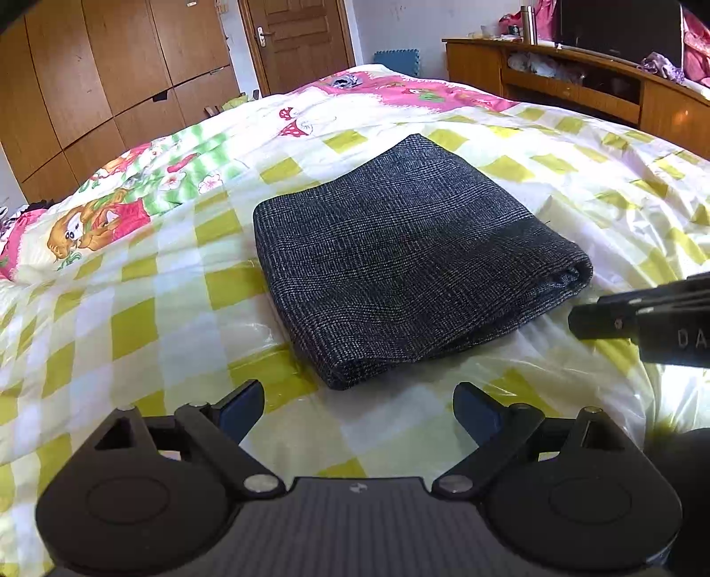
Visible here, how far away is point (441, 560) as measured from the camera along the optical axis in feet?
0.130

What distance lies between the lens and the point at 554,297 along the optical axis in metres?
0.213

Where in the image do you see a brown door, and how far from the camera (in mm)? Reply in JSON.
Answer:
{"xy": [301, 40], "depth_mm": 2085}

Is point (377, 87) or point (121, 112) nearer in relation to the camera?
point (377, 87)

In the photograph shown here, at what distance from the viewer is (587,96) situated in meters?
0.754

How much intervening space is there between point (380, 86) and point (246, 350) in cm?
97.9

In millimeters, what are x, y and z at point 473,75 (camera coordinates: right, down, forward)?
(530, -1071, 1187)

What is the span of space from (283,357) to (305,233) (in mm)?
97

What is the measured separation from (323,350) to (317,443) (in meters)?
0.053

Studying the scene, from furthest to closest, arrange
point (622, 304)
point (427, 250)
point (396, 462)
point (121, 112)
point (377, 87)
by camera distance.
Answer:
point (121, 112) → point (377, 87) → point (427, 250) → point (396, 462) → point (622, 304)

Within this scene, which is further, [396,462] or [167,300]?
[167,300]

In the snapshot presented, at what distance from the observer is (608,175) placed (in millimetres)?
340

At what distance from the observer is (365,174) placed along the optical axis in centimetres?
29.0

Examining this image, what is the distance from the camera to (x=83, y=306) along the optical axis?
28.3 centimetres

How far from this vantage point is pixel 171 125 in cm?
164.3

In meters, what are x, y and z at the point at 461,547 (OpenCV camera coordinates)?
(0.017, 0.039, 0.042)

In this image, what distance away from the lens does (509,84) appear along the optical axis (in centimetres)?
105.3

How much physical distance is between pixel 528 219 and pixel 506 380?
0.149m

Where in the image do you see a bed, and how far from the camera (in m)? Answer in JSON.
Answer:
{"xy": [132, 310], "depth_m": 0.270}

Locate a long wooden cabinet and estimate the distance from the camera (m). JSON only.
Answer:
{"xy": [577, 84], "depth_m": 0.822}
